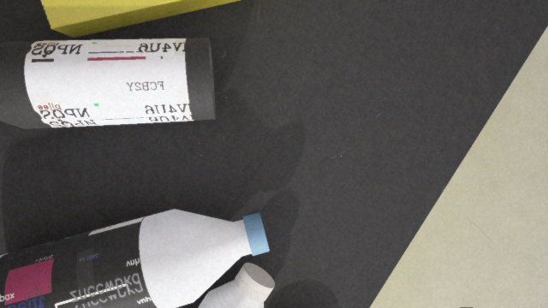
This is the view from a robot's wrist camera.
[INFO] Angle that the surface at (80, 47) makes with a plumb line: 39 degrees
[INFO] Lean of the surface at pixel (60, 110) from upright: 53 degrees
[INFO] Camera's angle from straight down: 13 degrees
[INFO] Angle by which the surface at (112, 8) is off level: 1 degree
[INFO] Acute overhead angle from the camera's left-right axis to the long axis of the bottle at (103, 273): 13 degrees
